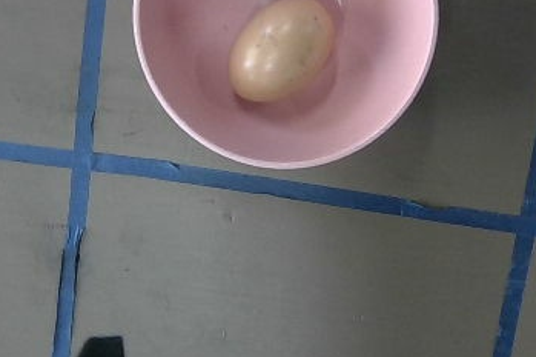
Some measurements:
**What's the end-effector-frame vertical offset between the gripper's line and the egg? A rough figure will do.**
6 centimetres up

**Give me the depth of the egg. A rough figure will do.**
34 centimetres

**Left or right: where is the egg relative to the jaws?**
left

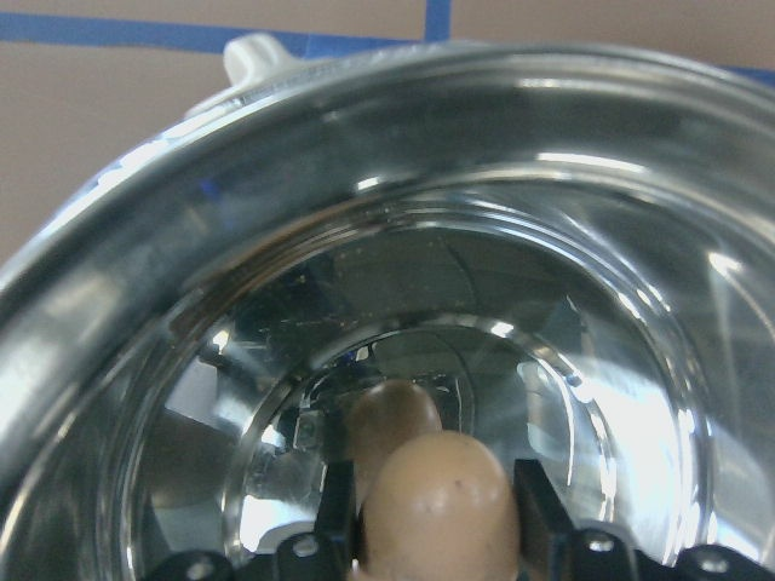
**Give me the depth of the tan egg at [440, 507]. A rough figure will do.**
14 centimetres

